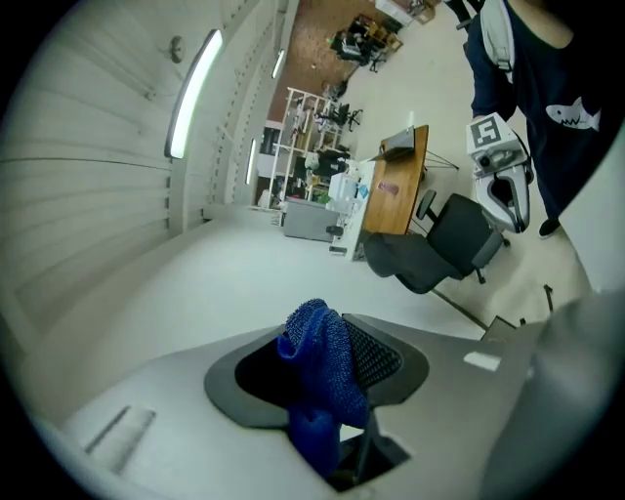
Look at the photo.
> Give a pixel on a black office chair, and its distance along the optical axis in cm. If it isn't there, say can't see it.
(438, 243), 98 cm
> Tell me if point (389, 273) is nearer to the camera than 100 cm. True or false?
true
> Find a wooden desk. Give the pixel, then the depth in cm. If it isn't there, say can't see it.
(400, 186), 111 cm
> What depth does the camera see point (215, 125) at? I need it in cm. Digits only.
173
